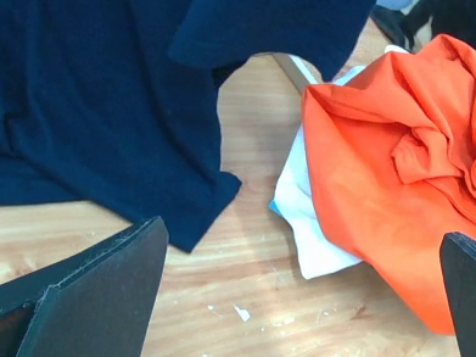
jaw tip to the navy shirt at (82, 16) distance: 0.32 metres
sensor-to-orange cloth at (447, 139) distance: 0.42 metres
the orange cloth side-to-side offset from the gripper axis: right 0.12 metres
